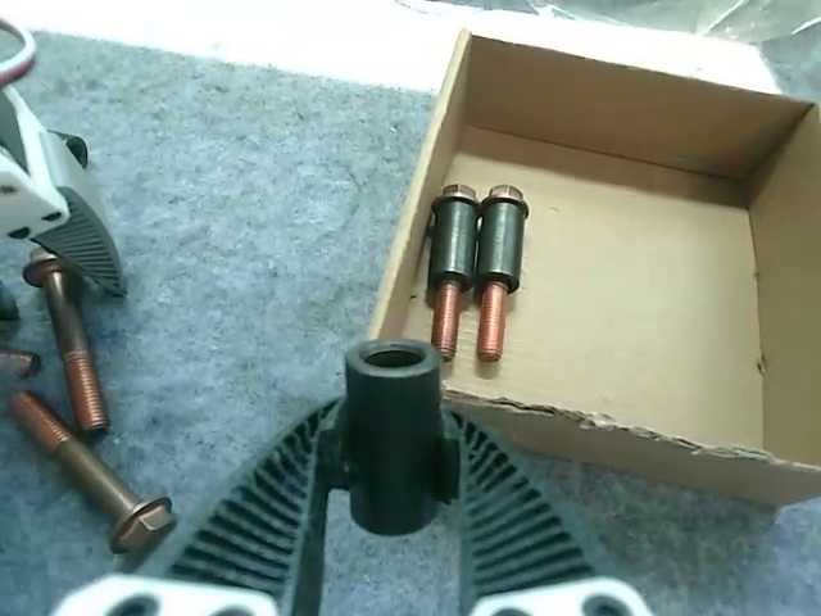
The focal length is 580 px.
<question>Please report the distance between the lens and the cardboard box. Reply in plain English.</question>
<answer>Depth: 17.6cm.</answer>
<question>How wide does the black sleeve measure? Reply in plain English.</question>
<answer>Maybe 2.2cm.</answer>
<question>How far off is the cardboard box @ (616, 443) from the black sleeve @ (394, 386)? Reply in plain English.</question>
<answer>That's roughly 10.1cm.</answer>
<question>Work out how far the black sleeve is from the camera's viewpoint. Reply in plain English.</question>
<answer>Roughly 10.2cm from the viewpoint.</answer>
<question>How long is it, the black sleeve? Reply in plain English.</question>
<answer>About 3.8cm.</answer>
